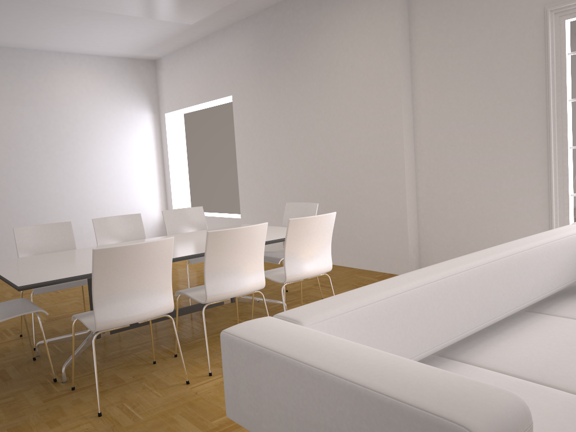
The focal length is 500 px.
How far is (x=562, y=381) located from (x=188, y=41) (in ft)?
26.1

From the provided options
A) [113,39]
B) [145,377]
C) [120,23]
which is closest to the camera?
[145,377]

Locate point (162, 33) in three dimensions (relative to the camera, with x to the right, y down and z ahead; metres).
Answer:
(-1.98, -2.70, 7.84)

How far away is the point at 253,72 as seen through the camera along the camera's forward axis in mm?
7299

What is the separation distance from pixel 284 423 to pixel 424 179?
180 inches

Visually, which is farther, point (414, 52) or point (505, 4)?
point (414, 52)

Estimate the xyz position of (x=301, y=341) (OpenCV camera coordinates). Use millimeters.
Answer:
(35, 343, 1255)

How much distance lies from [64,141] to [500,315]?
824cm

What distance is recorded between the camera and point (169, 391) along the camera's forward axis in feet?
9.82

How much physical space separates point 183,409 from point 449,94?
395 centimetres

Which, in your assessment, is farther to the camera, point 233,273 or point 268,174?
point 268,174

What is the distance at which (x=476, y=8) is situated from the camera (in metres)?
4.80

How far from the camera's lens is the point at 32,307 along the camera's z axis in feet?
10.7

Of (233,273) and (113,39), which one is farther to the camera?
(113,39)

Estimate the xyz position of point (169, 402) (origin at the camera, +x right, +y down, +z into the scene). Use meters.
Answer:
(-0.68, 1.12, 2.84)

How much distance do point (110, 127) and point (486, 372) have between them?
28.2ft

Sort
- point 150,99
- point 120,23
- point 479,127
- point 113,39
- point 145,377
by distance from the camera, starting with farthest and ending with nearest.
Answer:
point 150,99
point 113,39
point 120,23
point 479,127
point 145,377

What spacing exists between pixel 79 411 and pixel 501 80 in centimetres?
436

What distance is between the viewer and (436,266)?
78.5 inches

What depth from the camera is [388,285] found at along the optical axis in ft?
5.75

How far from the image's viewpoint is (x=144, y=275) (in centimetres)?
287

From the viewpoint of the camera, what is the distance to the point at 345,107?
235 inches

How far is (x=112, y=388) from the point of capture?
3075 mm
